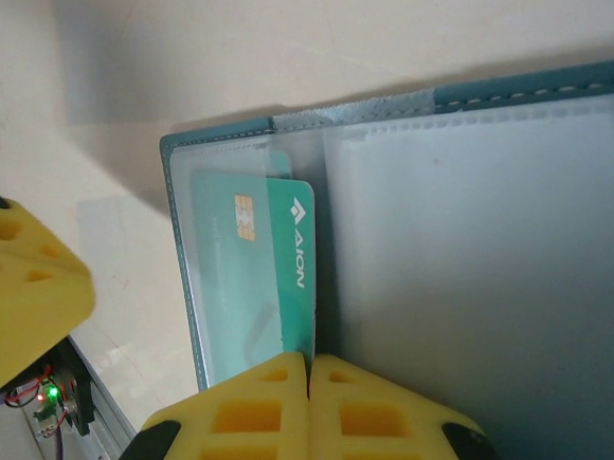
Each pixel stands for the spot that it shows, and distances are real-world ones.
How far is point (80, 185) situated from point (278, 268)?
0.174 metres

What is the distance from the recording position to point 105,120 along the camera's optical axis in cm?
17.9

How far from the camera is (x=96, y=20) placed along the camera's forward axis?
0.164 meters

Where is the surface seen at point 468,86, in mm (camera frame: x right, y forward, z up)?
(26, 66, 23)

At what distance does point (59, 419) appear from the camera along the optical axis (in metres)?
0.363

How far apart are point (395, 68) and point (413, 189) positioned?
22 mm

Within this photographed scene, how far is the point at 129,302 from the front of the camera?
20.7 cm

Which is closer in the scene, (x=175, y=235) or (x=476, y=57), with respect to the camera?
(x=476, y=57)

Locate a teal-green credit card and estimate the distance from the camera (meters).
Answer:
(249, 270), 0.112 meters

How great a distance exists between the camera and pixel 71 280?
117 mm

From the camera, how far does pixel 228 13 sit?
0.346ft

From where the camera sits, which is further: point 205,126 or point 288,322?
point 205,126

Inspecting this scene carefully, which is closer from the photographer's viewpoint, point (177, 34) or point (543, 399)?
point (543, 399)

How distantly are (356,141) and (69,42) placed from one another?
176 mm

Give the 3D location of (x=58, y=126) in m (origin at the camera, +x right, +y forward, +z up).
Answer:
(-0.140, 0.231, 0.058)

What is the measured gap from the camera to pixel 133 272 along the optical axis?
0.193m

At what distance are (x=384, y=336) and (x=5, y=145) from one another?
395 mm

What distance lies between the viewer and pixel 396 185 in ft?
0.257
